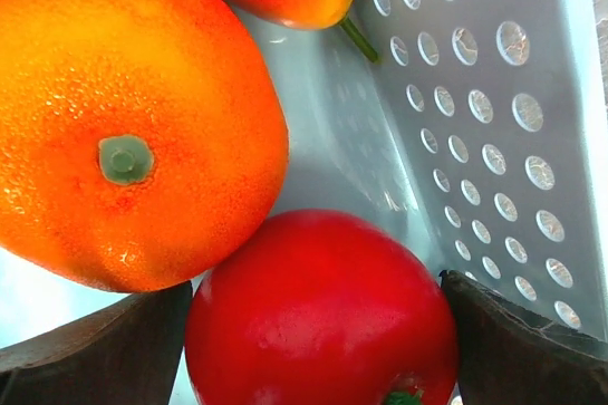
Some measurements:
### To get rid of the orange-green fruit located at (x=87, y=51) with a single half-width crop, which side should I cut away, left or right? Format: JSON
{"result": "left"}

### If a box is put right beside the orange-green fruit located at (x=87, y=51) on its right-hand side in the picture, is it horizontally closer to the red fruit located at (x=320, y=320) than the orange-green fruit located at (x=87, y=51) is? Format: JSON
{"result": "yes"}

